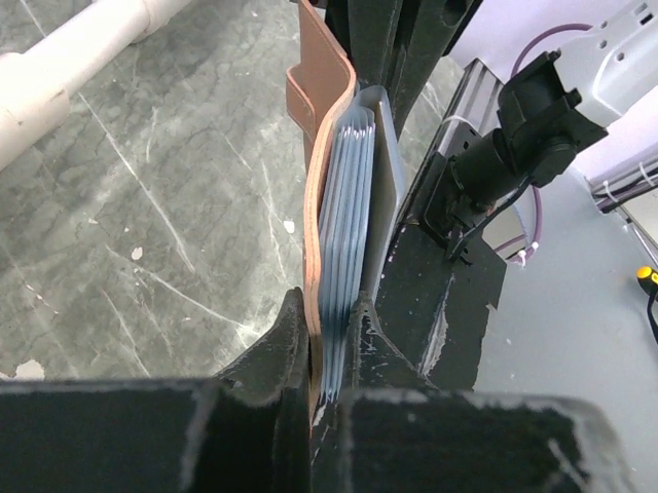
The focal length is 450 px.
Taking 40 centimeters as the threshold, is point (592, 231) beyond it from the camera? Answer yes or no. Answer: yes
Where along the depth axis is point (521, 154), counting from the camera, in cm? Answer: about 38.0 centimeters
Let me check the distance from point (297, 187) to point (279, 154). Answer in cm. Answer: about 3.0 centimeters
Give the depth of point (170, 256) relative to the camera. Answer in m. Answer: about 0.268 meters
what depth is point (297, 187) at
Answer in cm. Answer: about 34.7 centimeters
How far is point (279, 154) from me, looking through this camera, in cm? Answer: about 35.1 centimeters
